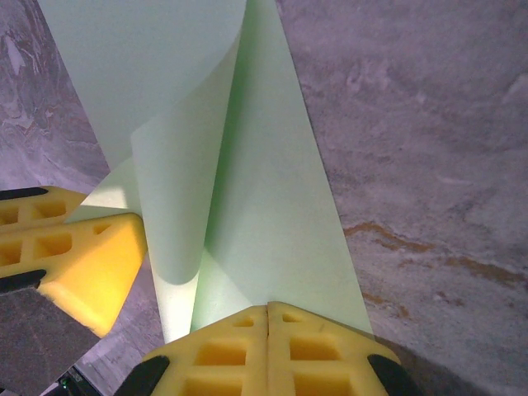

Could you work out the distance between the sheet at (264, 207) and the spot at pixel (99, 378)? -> My estimate is 34.5 cm.
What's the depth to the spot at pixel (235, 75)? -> Around 7.2 cm.
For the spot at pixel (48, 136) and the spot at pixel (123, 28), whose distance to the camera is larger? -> The farther one is the spot at pixel (48, 136).
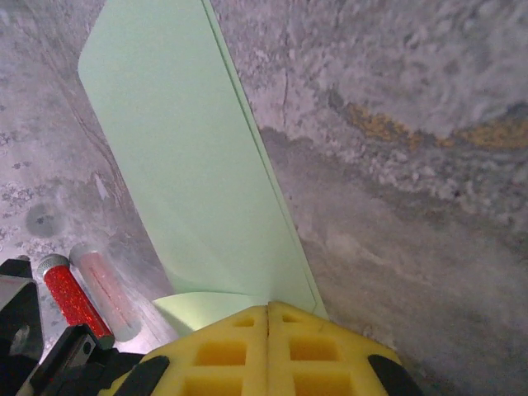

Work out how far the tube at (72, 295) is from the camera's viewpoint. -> I'd estimate 47.8 cm.
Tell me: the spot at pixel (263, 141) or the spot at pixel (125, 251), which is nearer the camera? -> The closer one is the spot at pixel (263, 141).
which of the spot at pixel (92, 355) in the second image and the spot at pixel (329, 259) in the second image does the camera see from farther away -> Looks like the spot at pixel (92, 355) in the second image.
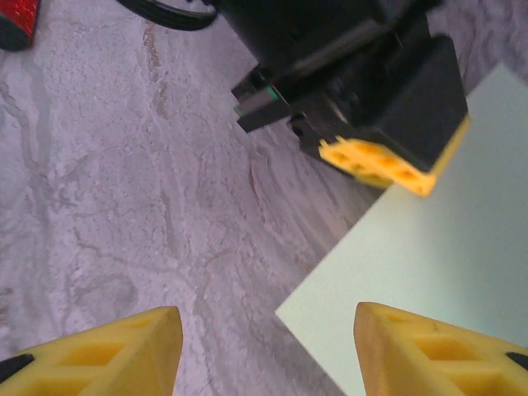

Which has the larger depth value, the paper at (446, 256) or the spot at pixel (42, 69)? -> The spot at pixel (42, 69) is the farther one.
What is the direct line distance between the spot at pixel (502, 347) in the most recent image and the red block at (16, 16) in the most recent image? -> Looks like 37.2 cm.
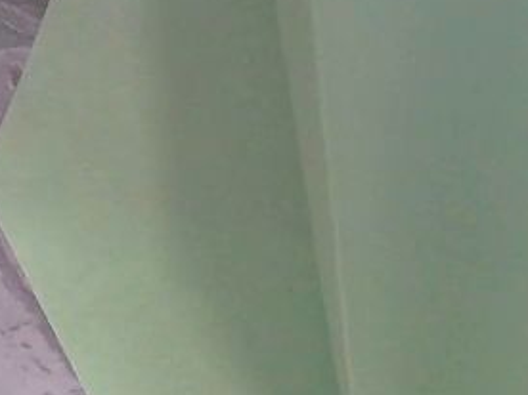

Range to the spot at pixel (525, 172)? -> About 10.9 cm from the camera.
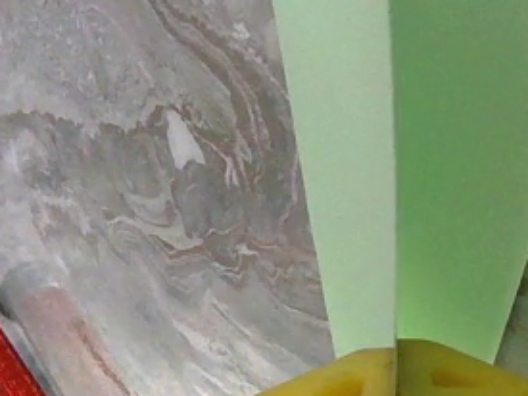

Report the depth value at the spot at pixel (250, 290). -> Looks like 21.8 cm.
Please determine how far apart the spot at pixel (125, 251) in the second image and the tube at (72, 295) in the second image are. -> Roughly 34.5 cm.
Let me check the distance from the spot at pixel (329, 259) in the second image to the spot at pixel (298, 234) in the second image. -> Best guess: 0.9 cm.
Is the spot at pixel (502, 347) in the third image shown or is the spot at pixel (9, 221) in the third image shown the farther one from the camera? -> The spot at pixel (9, 221) in the third image shown is further away.
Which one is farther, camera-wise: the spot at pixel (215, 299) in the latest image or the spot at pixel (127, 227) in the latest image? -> The spot at pixel (127, 227) in the latest image sits farther back.
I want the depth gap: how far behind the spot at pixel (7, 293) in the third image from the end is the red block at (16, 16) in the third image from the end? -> Roughly 7.2 cm.
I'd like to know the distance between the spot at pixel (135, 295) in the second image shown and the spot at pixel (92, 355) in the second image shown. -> It comes to 6.3 cm.
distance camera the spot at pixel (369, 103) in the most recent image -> Close to 12.8 cm.
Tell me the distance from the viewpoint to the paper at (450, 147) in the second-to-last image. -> Depth: 11.2 cm.
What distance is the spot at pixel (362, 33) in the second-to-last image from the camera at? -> The depth is 12.3 cm.
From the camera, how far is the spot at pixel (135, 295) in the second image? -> Roughly 23.8 cm.
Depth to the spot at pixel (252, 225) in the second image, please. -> That's 8.8 cm.
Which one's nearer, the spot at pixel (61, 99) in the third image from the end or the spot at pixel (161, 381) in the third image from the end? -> The closer one is the spot at pixel (161, 381) in the third image from the end.
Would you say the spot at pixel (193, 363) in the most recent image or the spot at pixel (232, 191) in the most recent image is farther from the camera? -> My answer is the spot at pixel (193, 363) in the most recent image.
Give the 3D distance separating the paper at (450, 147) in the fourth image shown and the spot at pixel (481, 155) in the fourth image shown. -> Somewhere around 0.5 cm.
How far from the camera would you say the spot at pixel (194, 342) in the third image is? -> 16.9 cm, roughly.
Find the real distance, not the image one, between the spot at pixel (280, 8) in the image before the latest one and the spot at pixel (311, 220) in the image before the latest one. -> It comes to 3.9 cm.
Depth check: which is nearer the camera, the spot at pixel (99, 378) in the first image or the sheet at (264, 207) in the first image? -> The sheet at (264, 207) in the first image is closer to the camera.
